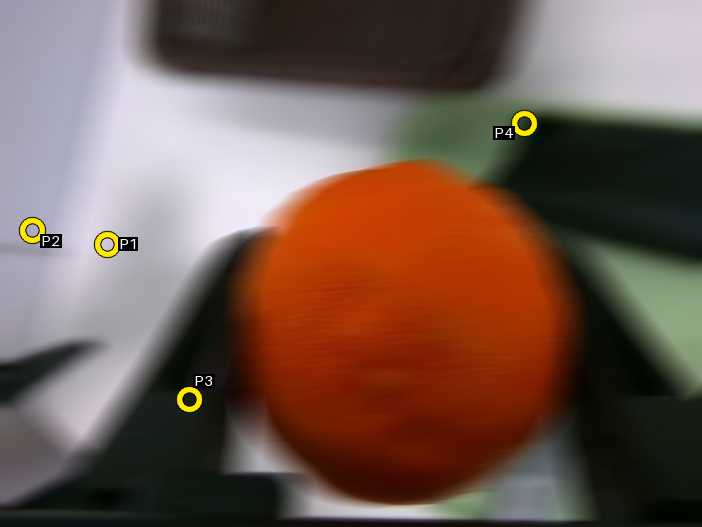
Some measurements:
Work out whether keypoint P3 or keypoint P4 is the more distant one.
Keypoint P4

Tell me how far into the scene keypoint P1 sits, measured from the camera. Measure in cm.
Roughly 54.7 centimetres

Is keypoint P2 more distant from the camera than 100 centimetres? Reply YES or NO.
NO

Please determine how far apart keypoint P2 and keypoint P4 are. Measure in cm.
Roughly 54.8 centimetres

